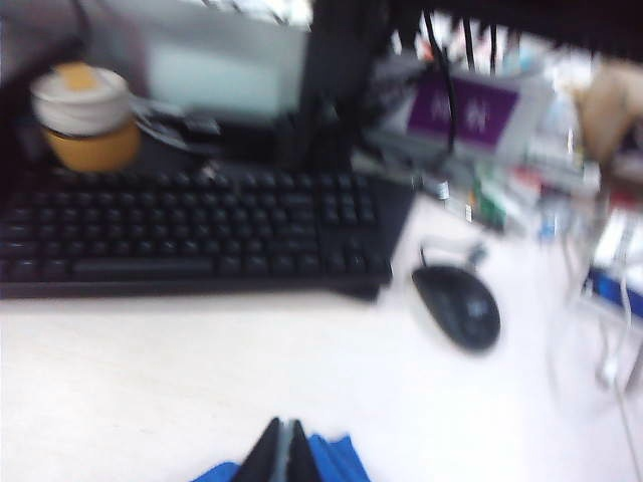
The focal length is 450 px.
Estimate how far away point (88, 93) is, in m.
0.439
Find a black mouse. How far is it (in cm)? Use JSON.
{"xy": [457, 305], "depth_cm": 42.7}
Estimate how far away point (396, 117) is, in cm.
54.3
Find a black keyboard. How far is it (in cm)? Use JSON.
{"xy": [191, 235], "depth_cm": 43.0}
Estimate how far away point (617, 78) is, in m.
0.610
